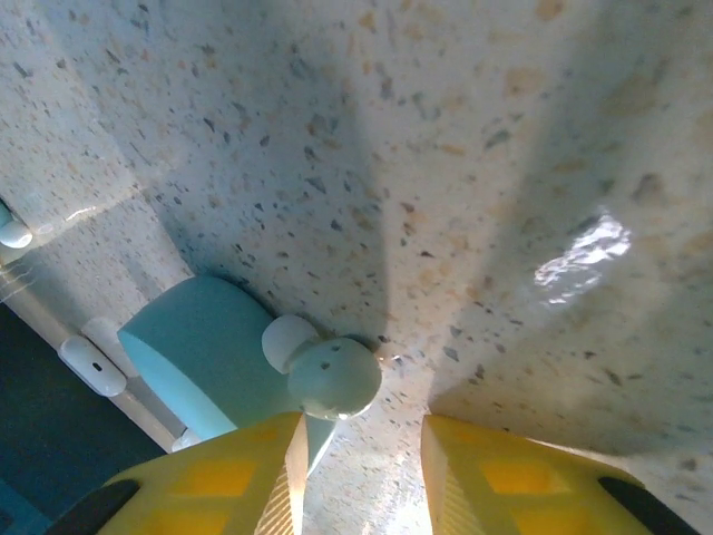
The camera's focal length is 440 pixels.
> Does the camera see the point at <124, 361> from a shorter distance than the closed blue case @ <196, 351>?
Nope
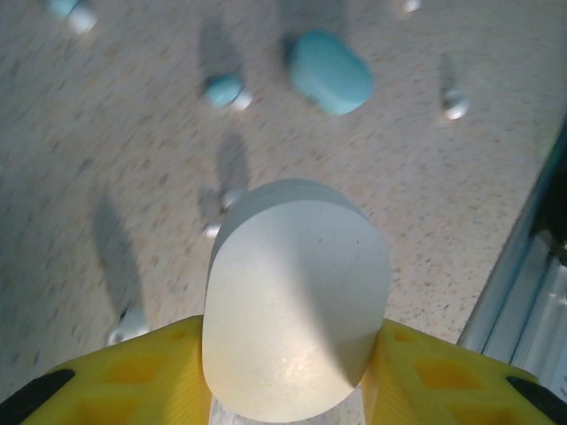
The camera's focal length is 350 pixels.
> Does the camera see the point at <171, 13> from a shorter distance than the white case @ <297, 301>?
Nope
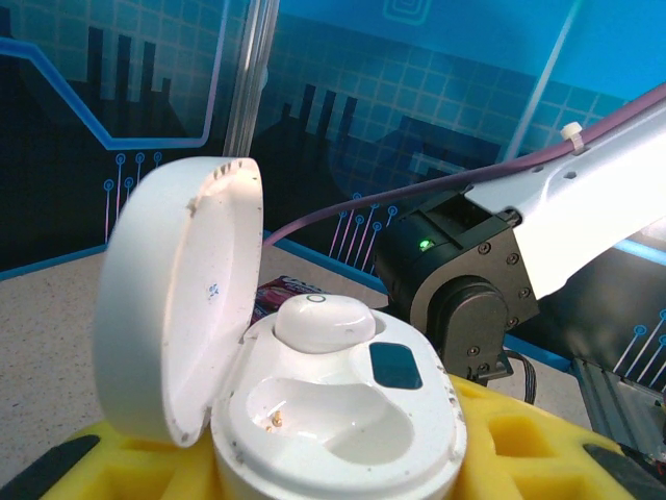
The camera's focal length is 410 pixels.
> Does the camera see the point at <104, 241> from a shorter distance than the point at <170, 289>?
Nope
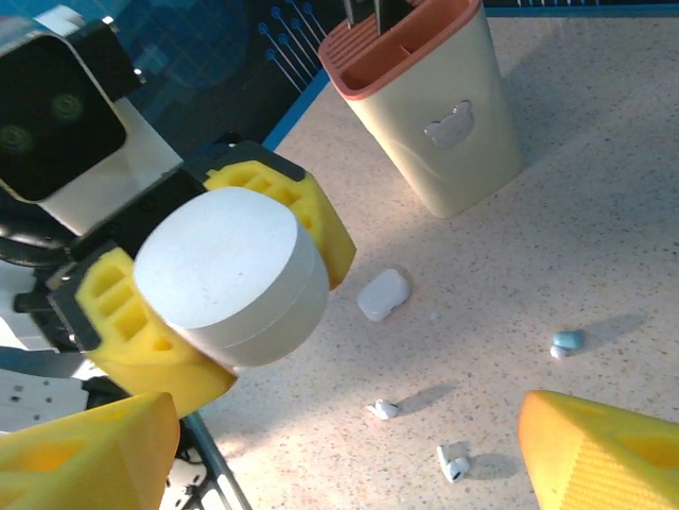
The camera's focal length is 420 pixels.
> Does the camera see the smooth charging case @ <229, 276> from a shorter distance than the point at <634, 288>?
Yep
